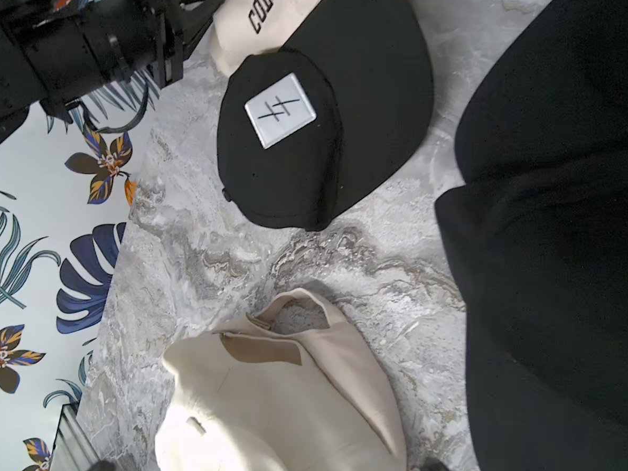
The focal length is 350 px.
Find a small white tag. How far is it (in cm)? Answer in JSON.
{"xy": [279, 110], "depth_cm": 30.6}
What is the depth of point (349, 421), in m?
0.239
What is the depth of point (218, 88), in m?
0.485
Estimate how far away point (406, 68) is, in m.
0.280
